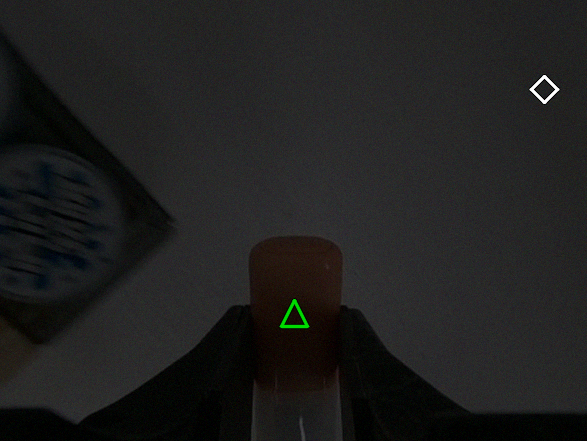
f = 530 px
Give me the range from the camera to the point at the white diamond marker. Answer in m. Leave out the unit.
0.387
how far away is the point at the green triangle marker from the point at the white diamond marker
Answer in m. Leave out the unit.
0.336
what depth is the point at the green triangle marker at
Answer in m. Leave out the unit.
0.134
